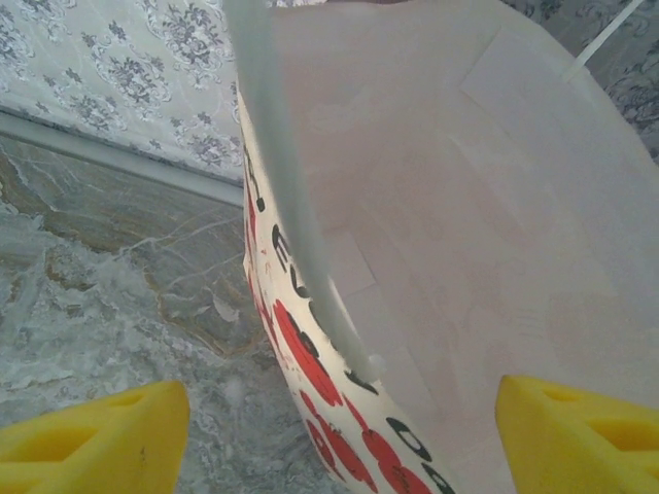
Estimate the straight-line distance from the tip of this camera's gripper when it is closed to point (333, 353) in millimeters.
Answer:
46

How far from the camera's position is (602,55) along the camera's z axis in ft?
0.726

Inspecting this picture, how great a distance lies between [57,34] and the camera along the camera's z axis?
0.306 m

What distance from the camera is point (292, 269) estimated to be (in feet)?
0.432

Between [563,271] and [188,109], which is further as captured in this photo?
[188,109]

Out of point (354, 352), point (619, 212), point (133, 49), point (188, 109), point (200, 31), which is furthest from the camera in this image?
point (188, 109)

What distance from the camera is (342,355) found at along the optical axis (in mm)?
131

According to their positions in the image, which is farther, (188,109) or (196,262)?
(196,262)

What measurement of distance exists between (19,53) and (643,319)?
47.6cm

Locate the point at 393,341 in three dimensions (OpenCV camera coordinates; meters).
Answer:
(0.056, 0.088, 0.382)

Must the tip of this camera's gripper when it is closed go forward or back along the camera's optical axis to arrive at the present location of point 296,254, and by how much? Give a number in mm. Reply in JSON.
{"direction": "forward", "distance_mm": 31}

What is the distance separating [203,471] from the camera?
1.027ft

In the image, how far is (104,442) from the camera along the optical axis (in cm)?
6.4

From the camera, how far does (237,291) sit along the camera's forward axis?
14.74 inches

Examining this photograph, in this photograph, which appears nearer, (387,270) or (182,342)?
(182,342)

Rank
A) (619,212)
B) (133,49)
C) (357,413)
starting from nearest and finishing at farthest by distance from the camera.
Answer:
(357,413)
(619,212)
(133,49)

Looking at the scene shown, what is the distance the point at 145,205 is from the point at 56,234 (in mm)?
80

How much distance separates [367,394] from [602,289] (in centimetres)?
14.5

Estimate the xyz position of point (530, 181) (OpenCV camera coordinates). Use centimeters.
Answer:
(11.0, -3.7, 22.6)

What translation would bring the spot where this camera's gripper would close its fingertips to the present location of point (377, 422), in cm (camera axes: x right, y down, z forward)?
(1.3, 2.4, 4.4)

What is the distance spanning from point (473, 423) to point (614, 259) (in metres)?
0.226

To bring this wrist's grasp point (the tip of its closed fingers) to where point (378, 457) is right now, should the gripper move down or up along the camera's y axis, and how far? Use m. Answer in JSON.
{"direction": "down", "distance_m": 0.048}

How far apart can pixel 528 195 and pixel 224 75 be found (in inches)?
8.97

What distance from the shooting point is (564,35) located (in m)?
0.217

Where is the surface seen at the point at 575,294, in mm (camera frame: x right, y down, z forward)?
(131, 26, 218)

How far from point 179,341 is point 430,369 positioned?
0.228 meters

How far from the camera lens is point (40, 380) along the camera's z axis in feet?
1.040
